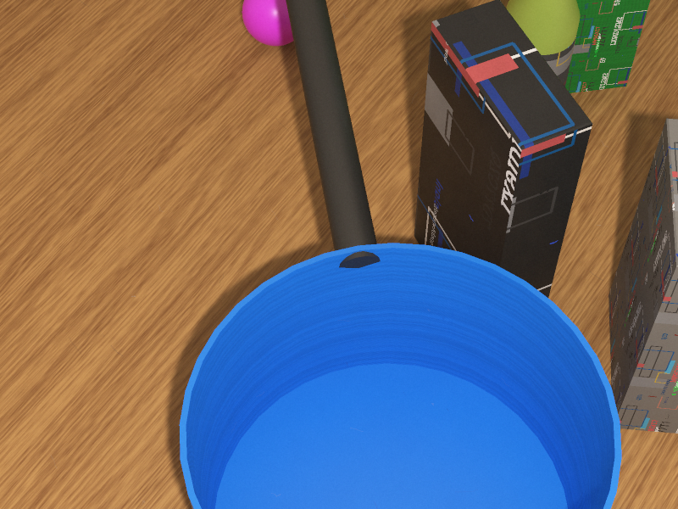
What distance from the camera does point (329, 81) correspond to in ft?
2.169

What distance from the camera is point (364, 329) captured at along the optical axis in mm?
680

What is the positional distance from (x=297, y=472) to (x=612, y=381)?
185 mm

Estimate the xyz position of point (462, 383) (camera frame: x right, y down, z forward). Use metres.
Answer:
(0.070, 0.073, 0.704)

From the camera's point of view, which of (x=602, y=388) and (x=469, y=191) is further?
(x=469, y=191)

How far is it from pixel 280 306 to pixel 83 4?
0.355 m

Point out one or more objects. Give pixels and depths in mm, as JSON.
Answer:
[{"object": "box", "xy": [497, 147], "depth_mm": 595}]

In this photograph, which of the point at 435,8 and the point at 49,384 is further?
the point at 435,8

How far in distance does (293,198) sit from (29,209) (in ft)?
0.541

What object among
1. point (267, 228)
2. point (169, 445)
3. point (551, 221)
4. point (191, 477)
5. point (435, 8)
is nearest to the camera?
point (191, 477)

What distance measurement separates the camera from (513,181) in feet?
1.940

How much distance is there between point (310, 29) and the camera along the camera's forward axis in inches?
26.54

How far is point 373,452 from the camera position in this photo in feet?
2.231

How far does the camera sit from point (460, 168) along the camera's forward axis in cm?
65.0

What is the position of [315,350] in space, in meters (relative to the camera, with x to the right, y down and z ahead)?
(-0.013, 0.053, 0.683)

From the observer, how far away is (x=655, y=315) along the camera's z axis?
0.598m

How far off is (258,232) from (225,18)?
18.6cm

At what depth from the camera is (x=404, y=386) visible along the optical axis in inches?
27.68
